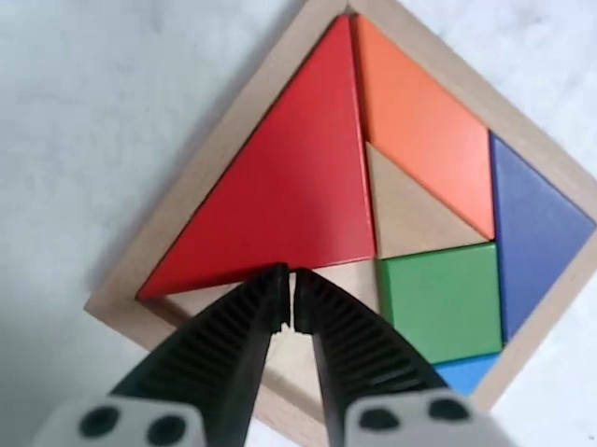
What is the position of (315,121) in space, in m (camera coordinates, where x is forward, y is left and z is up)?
(0.117, -0.005, 0.028)

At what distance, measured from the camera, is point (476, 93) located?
122mm

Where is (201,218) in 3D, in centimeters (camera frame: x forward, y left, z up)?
(11.8, 2.7, 0.1)

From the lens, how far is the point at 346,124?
0.118m

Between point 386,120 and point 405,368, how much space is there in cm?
6.7

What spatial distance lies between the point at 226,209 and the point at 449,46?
82 mm

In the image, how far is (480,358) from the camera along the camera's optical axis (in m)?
0.133

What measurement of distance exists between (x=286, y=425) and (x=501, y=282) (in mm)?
78

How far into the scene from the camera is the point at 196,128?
0.121 meters

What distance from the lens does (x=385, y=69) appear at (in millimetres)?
118

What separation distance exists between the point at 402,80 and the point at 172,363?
0.093 m

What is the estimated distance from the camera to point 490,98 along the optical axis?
123 mm

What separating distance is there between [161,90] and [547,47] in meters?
0.117

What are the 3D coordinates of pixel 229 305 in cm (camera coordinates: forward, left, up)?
(10.2, 1.7, -2.0)

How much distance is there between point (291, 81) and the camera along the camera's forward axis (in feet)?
0.382

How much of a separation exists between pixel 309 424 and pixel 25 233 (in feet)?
0.328

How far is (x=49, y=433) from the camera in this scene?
6.7 cm

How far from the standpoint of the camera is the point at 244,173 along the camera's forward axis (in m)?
0.117
